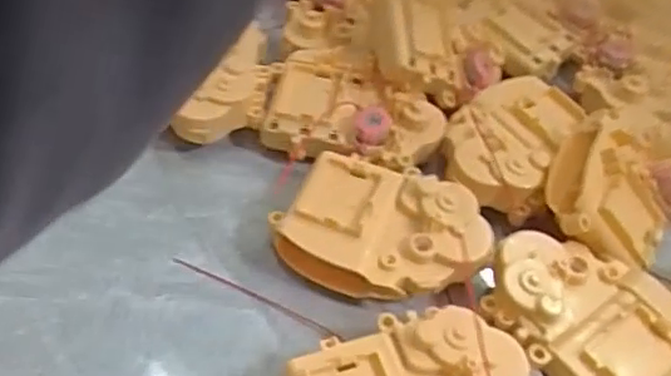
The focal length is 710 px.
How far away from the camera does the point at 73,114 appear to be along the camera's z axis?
85 millimetres

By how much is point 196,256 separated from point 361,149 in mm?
102

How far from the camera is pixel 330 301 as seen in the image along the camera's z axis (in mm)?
351

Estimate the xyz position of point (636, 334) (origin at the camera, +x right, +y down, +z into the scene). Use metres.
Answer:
(0.138, 0.067, 0.327)

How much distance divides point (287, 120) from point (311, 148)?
0.020 meters

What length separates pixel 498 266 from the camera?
33.3 cm

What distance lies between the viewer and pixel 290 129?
0.392m

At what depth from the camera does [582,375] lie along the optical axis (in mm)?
309

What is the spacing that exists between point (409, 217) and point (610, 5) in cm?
24.9

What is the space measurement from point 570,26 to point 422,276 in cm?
23.1

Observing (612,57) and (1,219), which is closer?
(1,219)

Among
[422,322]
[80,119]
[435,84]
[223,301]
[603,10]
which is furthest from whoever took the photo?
[603,10]

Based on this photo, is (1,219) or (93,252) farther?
(93,252)

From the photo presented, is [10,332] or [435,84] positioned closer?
[10,332]

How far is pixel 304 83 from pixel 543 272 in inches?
6.91

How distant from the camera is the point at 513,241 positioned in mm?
340

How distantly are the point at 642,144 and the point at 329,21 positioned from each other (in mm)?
195

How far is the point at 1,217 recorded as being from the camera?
0.089 m

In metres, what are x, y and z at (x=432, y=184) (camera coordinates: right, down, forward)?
(0.048, -0.002, 0.358)

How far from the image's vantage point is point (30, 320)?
13.00 inches

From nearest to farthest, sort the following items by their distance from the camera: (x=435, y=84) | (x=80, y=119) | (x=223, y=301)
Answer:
(x=80, y=119) < (x=223, y=301) < (x=435, y=84)

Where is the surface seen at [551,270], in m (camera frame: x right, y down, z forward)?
(0.100, 0.038, 0.330)

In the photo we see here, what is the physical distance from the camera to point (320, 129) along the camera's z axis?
1.284 ft
